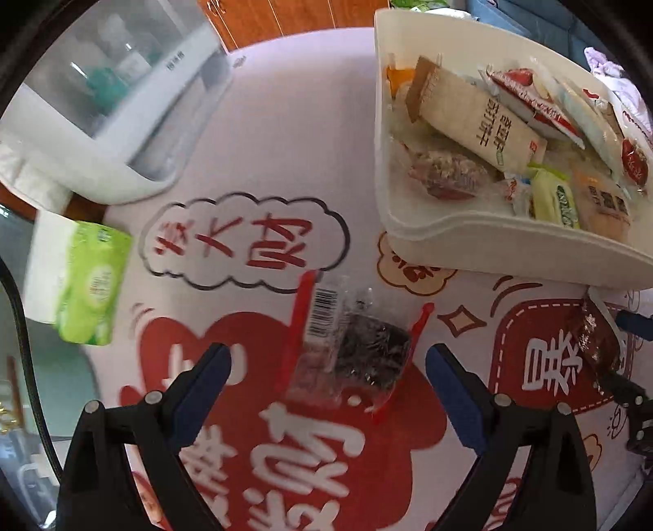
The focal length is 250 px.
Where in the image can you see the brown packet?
(596, 339)

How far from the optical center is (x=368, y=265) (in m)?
0.167

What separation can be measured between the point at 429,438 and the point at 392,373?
55 mm

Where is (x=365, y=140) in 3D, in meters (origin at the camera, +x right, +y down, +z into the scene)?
(0.036, -0.118, 0.194)

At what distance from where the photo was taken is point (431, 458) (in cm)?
12.6

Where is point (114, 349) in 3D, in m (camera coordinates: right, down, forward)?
(-0.235, 0.081, 0.199)

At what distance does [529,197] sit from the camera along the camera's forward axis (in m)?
0.127

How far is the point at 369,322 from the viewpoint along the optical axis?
0.515 ft

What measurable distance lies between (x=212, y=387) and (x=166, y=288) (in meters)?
0.152

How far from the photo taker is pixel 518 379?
125mm

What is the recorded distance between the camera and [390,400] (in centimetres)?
14.3

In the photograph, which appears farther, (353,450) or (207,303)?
(207,303)

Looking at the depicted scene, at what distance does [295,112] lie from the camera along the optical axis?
22.0 cm

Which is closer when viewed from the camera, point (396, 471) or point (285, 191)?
point (396, 471)

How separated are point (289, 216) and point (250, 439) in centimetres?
17.4

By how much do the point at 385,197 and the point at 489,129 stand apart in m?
0.129

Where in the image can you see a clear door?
(106, 106)

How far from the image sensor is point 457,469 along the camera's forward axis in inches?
4.66

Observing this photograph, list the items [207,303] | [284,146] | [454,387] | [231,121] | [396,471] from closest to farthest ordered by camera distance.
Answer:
[454,387]
[396,471]
[207,303]
[284,146]
[231,121]
